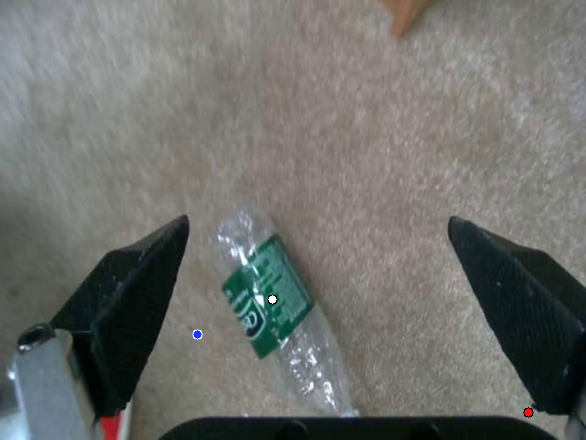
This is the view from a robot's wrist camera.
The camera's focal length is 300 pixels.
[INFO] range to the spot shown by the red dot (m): 0.290
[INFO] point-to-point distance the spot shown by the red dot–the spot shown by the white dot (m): 0.267
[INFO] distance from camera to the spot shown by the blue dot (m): 0.324
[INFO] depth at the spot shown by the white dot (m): 0.293
